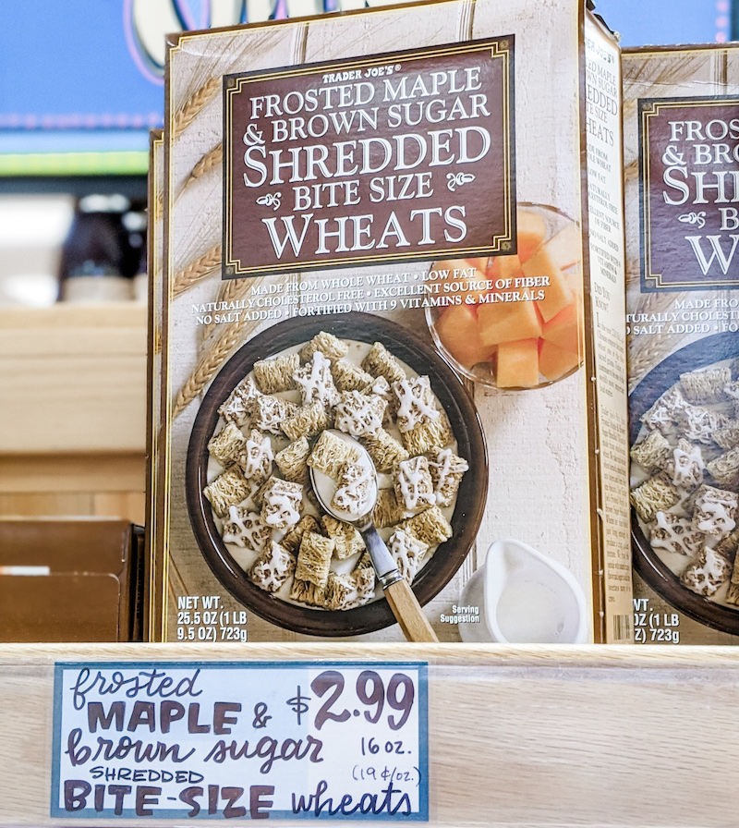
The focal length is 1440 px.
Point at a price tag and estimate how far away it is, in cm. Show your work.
Pixel: (242, 740)
Opposite edges: (54, 740), (425, 740)
Size in the image = 425 − 54 = 371 px
Physical size ≈ 17.3 cm
Distance from the camera = focal length × physical size ÷ size in the image = 1440 × 17.3 ÷ 371 = 67.1 cm
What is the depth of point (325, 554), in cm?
74.9
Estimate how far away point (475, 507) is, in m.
0.75
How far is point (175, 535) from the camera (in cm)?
78.5
